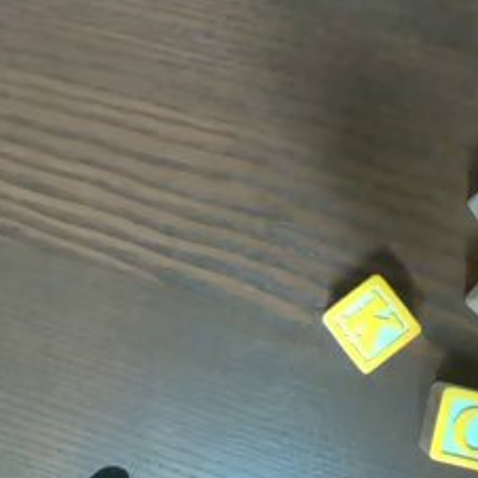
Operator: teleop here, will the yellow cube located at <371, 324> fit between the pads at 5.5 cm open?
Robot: Yes
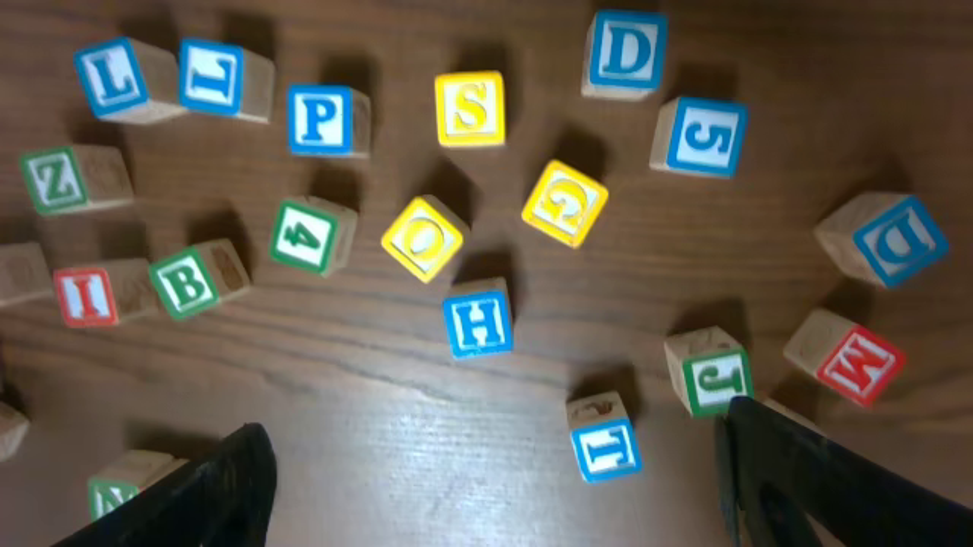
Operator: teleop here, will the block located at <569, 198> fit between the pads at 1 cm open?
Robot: No
